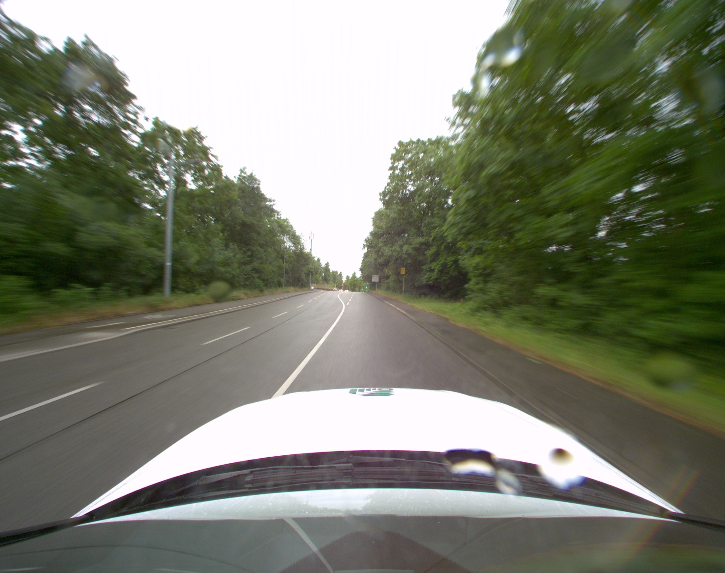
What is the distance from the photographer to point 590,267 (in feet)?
26.5

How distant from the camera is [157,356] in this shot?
5.98 m

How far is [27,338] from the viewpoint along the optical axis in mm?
7614

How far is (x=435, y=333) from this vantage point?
8.06 m

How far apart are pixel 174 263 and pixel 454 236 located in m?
17.4

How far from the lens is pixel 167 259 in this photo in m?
16.1

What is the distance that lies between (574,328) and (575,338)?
672 millimetres

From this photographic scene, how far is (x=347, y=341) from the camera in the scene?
749 cm

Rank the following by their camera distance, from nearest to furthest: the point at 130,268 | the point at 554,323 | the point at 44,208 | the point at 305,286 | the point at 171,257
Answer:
the point at 554,323, the point at 44,208, the point at 130,268, the point at 171,257, the point at 305,286

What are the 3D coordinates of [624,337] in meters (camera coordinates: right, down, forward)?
(5.24, 1.05, 5.53)

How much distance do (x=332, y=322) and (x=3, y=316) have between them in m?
9.98

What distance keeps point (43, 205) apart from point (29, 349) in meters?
7.10

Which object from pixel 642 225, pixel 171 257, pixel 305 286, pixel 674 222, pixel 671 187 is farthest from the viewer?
pixel 305 286

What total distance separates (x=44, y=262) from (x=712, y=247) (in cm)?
1964

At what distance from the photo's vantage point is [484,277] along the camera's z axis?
12.1 m

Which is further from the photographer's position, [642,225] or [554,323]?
[554,323]

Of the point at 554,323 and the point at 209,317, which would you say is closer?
the point at 554,323

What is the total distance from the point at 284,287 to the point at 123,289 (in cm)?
3835

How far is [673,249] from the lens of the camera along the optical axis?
5599 mm

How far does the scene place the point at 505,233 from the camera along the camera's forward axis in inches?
345

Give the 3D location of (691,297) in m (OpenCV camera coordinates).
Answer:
(5.51, 0.21, 4.62)

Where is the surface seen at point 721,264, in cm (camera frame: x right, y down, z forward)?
(655, -37, 502)

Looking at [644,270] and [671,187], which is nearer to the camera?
[671,187]
